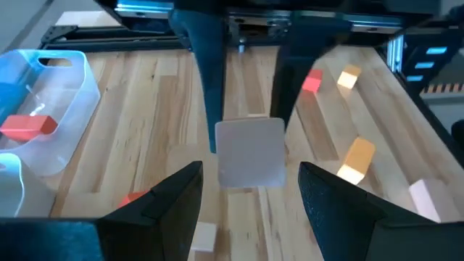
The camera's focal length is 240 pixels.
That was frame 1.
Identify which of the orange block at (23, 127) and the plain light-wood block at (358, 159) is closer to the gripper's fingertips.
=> The plain light-wood block.
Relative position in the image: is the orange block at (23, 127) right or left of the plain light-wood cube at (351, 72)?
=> Left.
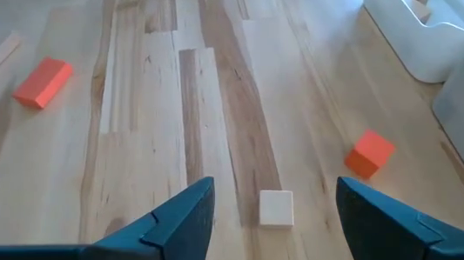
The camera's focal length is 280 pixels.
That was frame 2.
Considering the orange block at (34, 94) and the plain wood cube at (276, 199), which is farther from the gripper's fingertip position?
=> The orange block.
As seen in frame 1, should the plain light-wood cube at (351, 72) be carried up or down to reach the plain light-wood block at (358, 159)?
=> Down.
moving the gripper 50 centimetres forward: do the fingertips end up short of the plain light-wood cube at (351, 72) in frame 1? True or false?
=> False.
